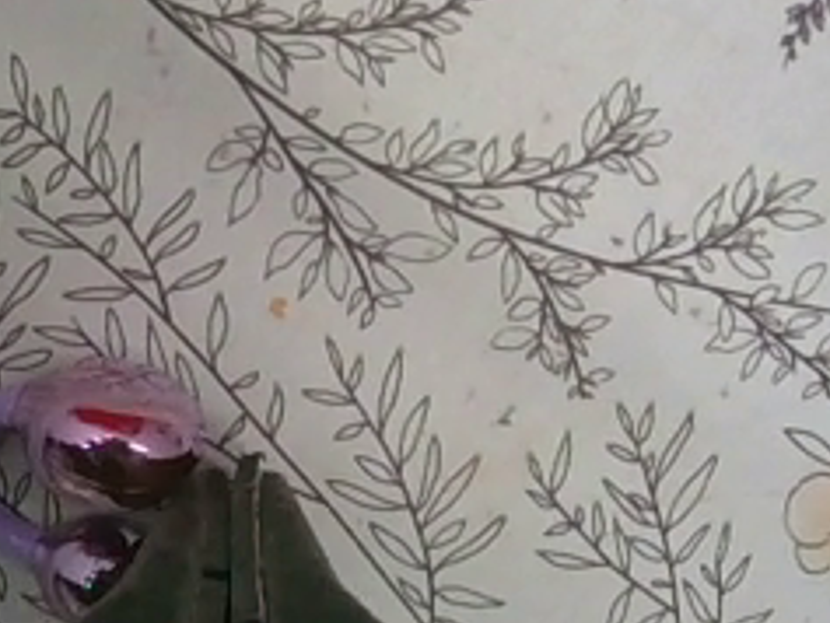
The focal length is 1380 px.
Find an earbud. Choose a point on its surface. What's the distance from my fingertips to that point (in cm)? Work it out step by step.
Where the fingertips would meet: pixel (233, 504), depth ≈ 14.9 cm
Earbud: pixel (110, 432), depth ≈ 14.4 cm
Forward = object depth − fingertip depth = 14.4 − 14.9 = -0.5 cm
Right of the fingertips ≈ -1.3 cm
Down from the fingertips ≈ -0.8 cm
Straight-line distance = √(forward² + right² + down²) = √((-0.5)² + (-1.3)² + (-0.8)²) = 1.6 cm
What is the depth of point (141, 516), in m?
0.149
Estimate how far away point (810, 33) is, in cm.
15.1
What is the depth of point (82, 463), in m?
0.144
